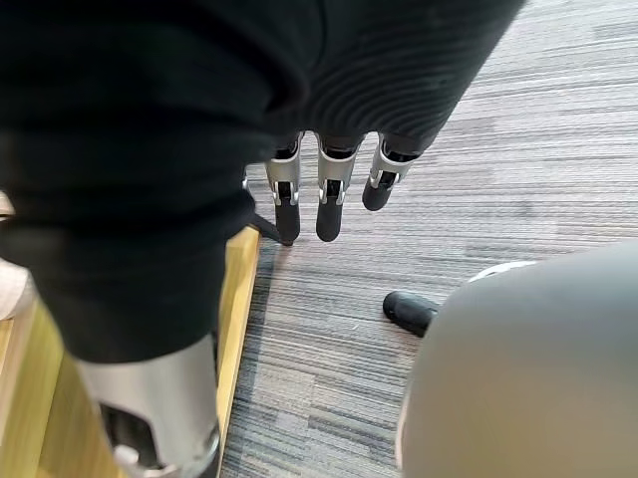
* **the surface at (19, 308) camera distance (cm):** 24.4
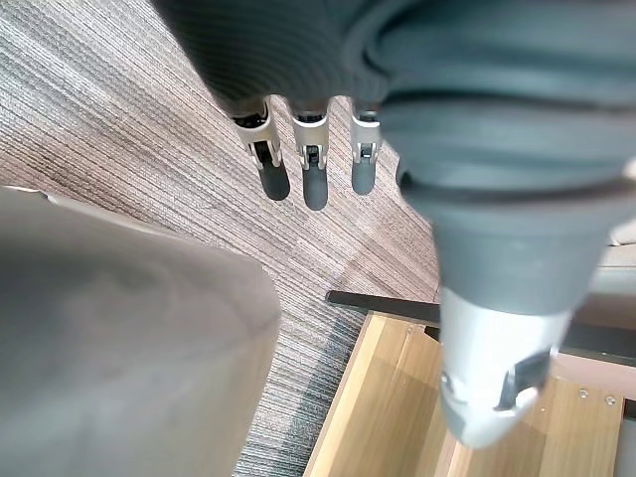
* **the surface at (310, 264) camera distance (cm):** 50.5
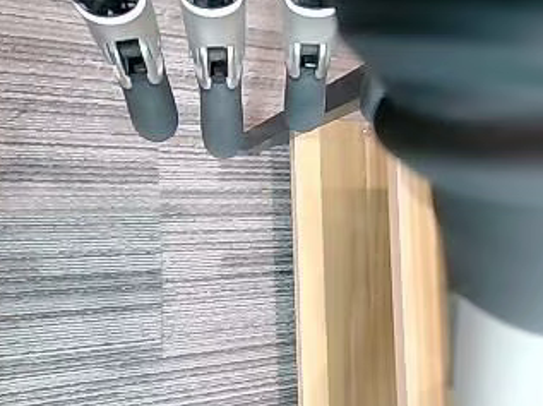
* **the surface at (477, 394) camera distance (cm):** 7.7
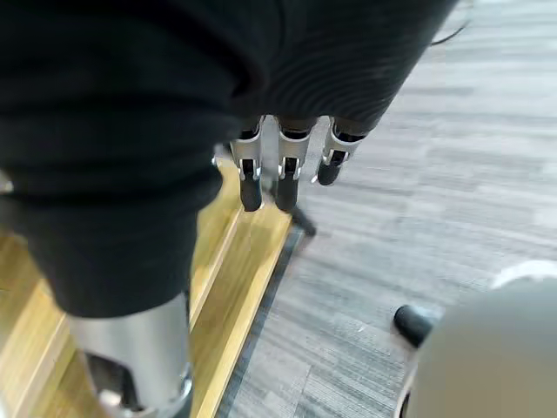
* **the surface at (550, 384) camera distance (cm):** 11.5
